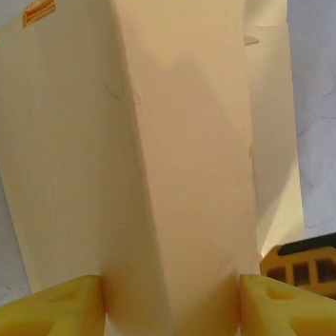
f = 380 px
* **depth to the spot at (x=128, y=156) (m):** 0.070
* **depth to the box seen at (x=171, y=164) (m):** 0.073
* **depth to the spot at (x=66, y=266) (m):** 0.113
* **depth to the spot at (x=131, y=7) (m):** 0.064
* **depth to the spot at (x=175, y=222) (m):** 0.075
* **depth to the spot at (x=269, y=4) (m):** 0.228
